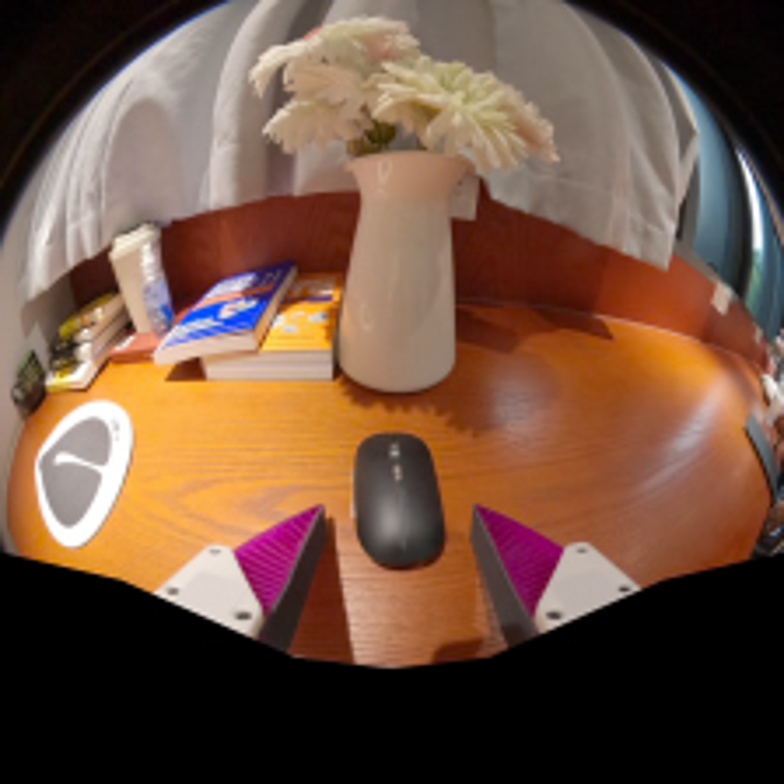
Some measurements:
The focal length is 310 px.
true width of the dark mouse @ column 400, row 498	54 millimeters
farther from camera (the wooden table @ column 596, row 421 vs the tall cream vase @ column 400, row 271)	The wooden table
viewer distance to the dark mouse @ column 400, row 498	185 millimeters
